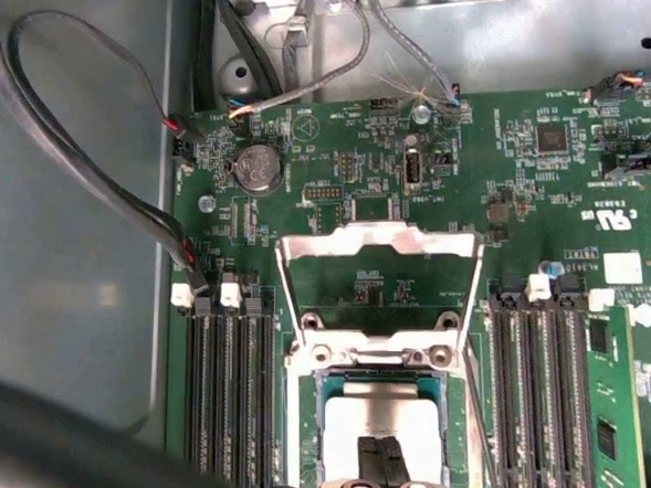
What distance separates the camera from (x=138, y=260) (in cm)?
17.1

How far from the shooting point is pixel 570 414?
162 millimetres

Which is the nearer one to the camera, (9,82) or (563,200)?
(9,82)

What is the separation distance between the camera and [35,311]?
11.8cm

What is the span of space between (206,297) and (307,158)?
73 mm

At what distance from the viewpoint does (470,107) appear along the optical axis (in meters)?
0.183

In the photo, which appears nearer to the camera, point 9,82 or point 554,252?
point 9,82

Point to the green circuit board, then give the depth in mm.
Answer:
(328,159), 188 mm

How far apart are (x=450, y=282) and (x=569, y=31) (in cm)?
12.8

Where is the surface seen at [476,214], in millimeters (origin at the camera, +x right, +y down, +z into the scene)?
(61, -12, 178)

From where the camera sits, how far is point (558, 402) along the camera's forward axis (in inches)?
6.43

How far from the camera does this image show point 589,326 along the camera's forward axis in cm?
15.9

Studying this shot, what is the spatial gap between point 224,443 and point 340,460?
0.159 feet

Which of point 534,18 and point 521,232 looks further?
point 534,18

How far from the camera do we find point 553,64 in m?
0.196

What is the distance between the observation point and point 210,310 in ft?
0.554

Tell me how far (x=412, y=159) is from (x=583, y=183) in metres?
0.069

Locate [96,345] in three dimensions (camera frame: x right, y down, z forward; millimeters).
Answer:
(-76, 34, 144)
